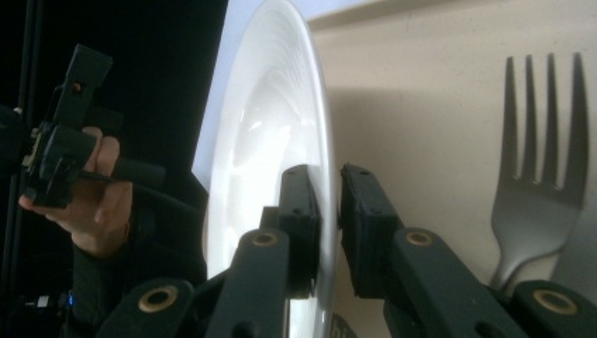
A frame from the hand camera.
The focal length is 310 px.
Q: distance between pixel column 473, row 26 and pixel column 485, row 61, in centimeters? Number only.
1.7
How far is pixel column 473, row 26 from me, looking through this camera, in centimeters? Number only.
12.8
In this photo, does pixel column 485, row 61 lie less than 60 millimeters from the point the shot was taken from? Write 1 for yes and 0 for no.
0
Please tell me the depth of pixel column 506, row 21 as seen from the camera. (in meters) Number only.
0.117
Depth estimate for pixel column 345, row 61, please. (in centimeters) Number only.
20.2
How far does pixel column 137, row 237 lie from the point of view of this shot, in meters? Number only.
0.420
